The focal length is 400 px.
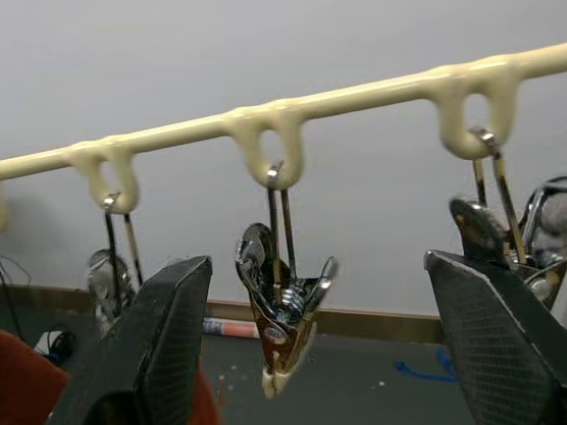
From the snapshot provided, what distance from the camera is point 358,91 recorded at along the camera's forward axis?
0.110 m

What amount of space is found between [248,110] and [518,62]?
0.236ft

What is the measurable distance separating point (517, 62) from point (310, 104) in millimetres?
54

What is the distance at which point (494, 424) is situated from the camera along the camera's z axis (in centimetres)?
6.9

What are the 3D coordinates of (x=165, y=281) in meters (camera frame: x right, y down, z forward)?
(-0.024, 0.014, 0.081)

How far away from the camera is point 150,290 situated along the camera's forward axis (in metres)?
0.079

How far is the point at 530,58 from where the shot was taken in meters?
0.100

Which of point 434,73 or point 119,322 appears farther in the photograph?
point 434,73

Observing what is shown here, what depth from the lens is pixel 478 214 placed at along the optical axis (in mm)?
99

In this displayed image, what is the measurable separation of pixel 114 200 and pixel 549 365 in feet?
0.420

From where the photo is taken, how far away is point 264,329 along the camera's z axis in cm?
14.3

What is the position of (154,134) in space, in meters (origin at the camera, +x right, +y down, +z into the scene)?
(-0.040, -0.024, 0.125)

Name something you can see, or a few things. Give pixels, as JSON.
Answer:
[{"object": "empty dark metal clip", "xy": [281, 316]}]

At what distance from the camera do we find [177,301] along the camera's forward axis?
77 mm

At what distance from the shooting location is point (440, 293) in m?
0.098

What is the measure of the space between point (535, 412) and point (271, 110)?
0.302 feet
